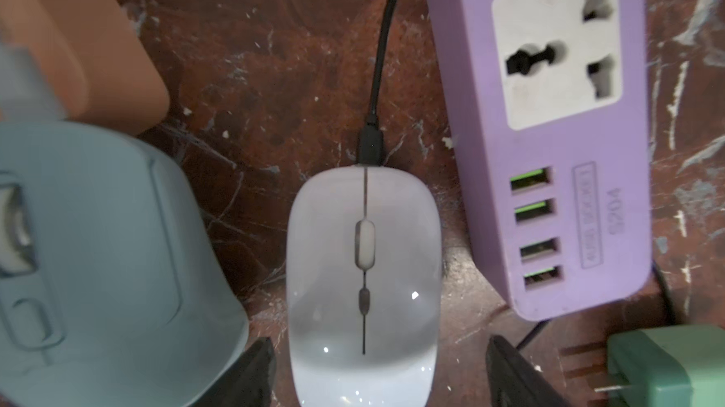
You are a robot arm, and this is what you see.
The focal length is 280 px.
the orange strip at pixel (73, 35) ahead of fingertips along the approach axis (inches): 0.9
fingertip plane to the purple power strip at pixel (542, 142) (inches): 0.7
left-right and up-down from the tool axis to the purple power strip at pixel (542, 142) (inches): right: 1.9, then up: 2.5
depth of the light blue mouse at pixel (95, 269) (inches): 2.6
the wireless mouse at pixel (363, 291) offset from gripper (L/R) (inches): left: 0.2
in-plane offset from the tool axis to the orange strip at pixel (73, 35) (inches): left: 3.3, then up: 3.6
hand lateral shift for the light blue mouse at pixel (95, 269) (inches): left: 2.7
